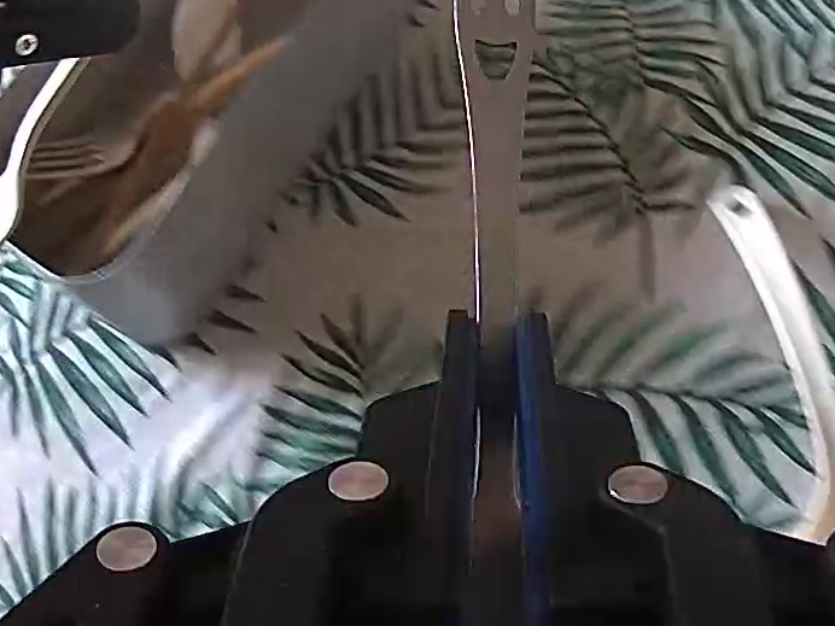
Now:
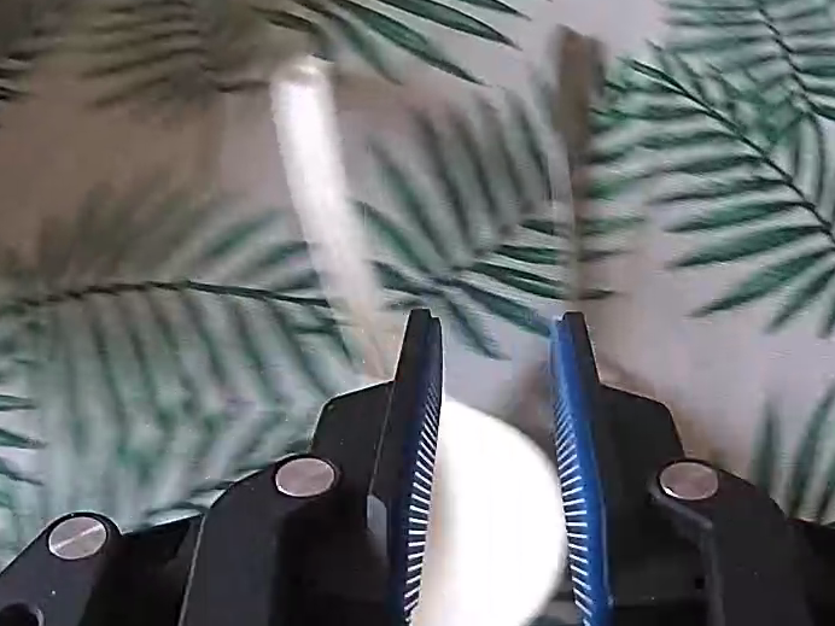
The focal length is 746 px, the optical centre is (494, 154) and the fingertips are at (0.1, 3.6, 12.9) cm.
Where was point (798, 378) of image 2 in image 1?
out of view
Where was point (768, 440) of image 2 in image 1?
out of view
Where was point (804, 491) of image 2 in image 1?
out of view
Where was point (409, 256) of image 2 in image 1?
[833, 367]
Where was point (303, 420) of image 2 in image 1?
[752, 503]
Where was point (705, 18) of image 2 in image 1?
out of view
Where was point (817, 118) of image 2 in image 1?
out of view
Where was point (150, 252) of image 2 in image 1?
[596, 356]
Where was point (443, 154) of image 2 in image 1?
out of view
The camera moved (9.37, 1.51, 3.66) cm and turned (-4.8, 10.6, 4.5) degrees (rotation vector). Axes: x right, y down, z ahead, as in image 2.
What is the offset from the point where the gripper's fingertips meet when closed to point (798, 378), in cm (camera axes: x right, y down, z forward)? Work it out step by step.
In image 1: out of view, so can't triangulate
Depth ≈ 18.0 cm
Right of the camera ≈ 8.1 cm
Down from the camera ≈ 5.9 cm
From the fingertips = (right, down, depth) - fingertips = (8.1, 5.9, 18.0) - (0.1, 3.6, 12.9) = (8.0, 2.3, 5.1) cm
Would the fingertips close on that exact spot? no
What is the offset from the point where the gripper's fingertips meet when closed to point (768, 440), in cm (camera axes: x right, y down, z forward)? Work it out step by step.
In image 1: out of view, so can't triangulate
Depth ≈ 17.2 cm
Right of the camera ≈ 7.0 cm
Down from the camera ≈ 7.3 cm
From the fingertips = (right, down, depth) - fingertips = (7.0, 7.3, 17.2) - (0.1, 3.6, 12.9) = (6.9, 3.7, 4.3) cm
Would the fingertips close on that exact spot? no
